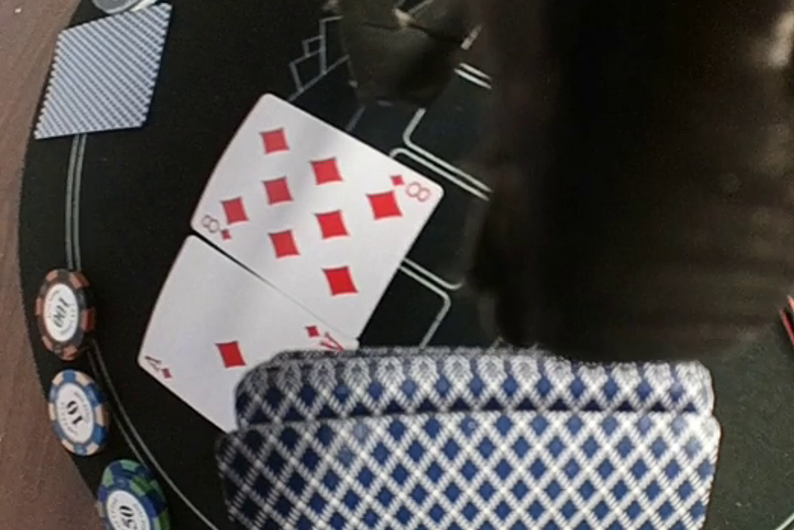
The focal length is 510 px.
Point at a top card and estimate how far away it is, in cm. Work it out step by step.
Position in the image: (311, 208)
Edges: (269, 281), (354, 139)
Size in pixels = √((354 - 269)² + (281 - 139)²) = 165 px
Physical size ≈ 6.1 cm
Distance = focal length · physical size / size in pixels = 510 · 6.1 / 165 = 18.9 cm
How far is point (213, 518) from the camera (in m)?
0.182
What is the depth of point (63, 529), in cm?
19.4
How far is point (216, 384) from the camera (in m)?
0.181
